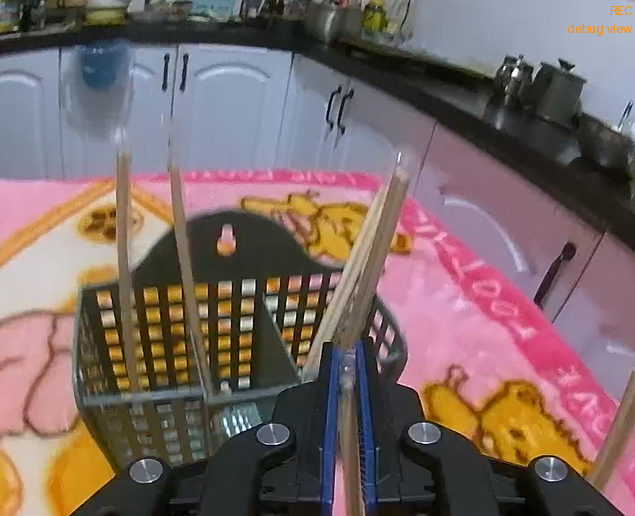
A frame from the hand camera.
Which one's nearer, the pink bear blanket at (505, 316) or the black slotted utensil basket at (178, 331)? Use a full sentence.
Between the pink bear blanket at (505, 316) and the black slotted utensil basket at (178, 331), the one that comes first in depth is the black slotted utensil basket.

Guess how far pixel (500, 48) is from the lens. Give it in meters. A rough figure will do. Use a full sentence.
The estimated depth of pixel (500, 48) from the camera is 1.13 m.

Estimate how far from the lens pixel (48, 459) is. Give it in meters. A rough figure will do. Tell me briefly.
The camera sees pixel (48, 459) at a depth of 0.21 m.

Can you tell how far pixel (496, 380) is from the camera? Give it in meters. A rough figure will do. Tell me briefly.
Pixel (496, 380) sits 0.36 m from the camera.

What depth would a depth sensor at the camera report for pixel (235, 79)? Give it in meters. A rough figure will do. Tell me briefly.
Pixel (235, 79) lies at roughly 1.29 m from the camera.

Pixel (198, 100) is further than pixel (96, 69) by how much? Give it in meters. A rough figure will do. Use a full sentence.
Pixel (198, 100) sits deeper in the scene than pixel (96, 69), by 0.27 m.

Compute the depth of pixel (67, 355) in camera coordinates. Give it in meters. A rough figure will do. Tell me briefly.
The range from the camera to pixel (67, 355) is 0.29 m.

